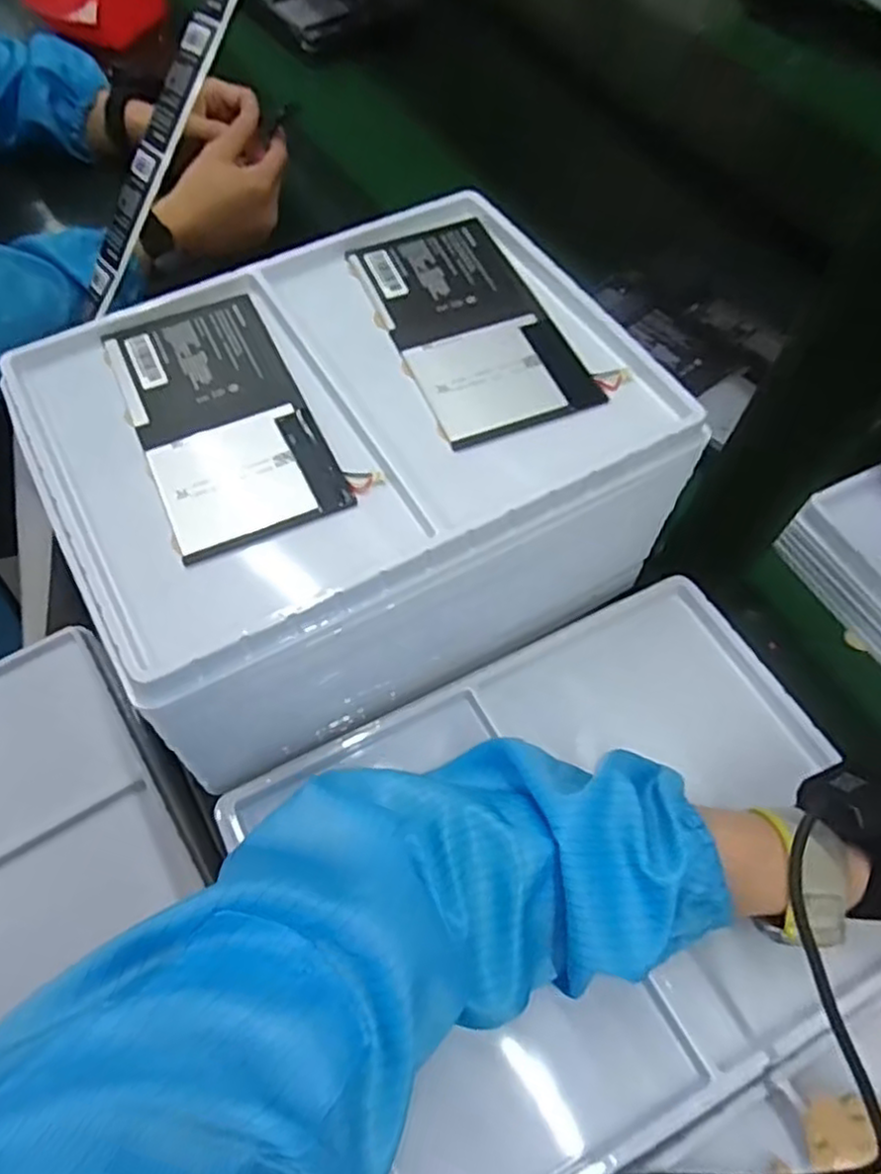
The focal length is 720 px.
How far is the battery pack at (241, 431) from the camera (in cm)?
39.4
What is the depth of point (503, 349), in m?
0.420
